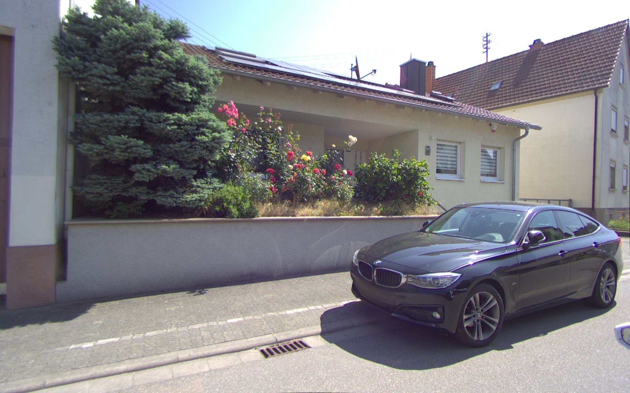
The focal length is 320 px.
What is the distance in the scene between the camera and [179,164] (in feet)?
16.6

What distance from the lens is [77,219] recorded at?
188 inches

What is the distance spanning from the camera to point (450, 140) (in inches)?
455

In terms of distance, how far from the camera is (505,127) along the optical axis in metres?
12.7

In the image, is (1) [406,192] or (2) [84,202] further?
(1) [406,192]

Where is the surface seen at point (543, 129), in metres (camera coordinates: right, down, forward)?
(11.73, -3.45, 16.74)

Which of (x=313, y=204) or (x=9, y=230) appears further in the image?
(x=313, y=204)

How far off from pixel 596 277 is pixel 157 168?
21.5ft

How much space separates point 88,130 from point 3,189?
48.9 inches

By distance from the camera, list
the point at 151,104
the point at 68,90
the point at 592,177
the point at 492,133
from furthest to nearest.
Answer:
the point at 592,177 > the point at 492,133 > the point at 151,104 > the point at 68,90

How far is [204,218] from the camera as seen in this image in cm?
534

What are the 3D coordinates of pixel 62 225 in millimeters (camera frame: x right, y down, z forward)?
(-3403, 347, 4316)

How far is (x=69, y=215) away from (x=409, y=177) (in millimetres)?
6692

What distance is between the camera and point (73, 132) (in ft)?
15.5

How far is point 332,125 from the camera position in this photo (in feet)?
34.6

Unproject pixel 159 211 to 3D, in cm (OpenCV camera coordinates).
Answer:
(-278, 22, 569)

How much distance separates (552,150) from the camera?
1644cm

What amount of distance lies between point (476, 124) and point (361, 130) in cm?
449

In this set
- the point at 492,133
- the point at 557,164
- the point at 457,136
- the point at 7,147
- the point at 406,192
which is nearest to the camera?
the point at 7,147

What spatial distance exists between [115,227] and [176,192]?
1013mm

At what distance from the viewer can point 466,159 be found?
11.8m

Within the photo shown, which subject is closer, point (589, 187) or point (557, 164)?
point (589, 187)

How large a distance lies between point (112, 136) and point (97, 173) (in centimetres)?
60
